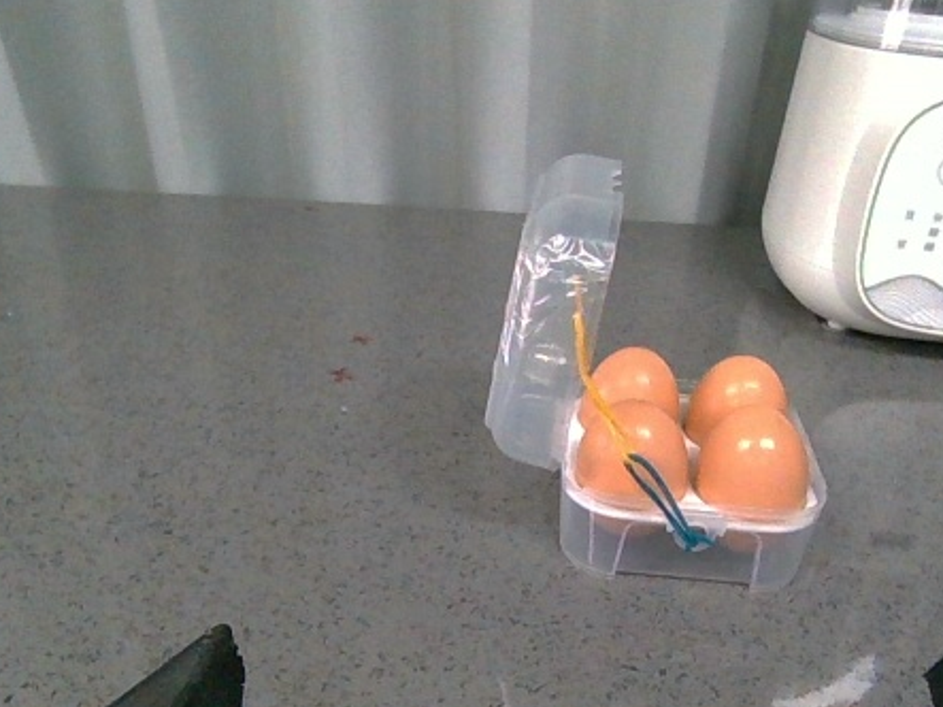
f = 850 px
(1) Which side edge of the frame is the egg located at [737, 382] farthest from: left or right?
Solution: left
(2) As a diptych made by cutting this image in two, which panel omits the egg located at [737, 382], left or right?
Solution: left
